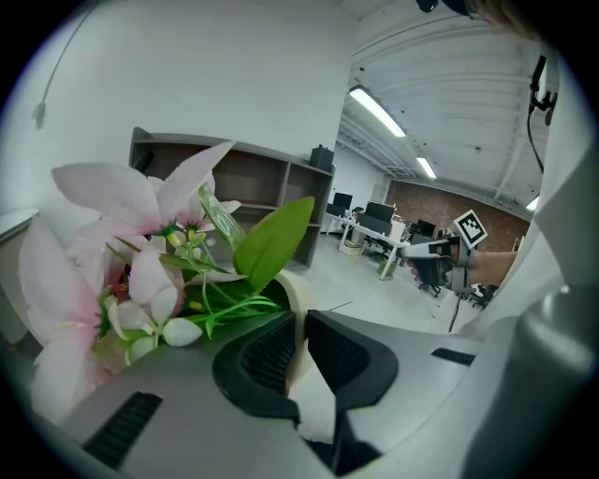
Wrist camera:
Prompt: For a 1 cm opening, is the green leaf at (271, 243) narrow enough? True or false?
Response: False.

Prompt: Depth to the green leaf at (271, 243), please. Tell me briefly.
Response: The camera is separated from the green leaf at (271, 243) by 10.2 cm.

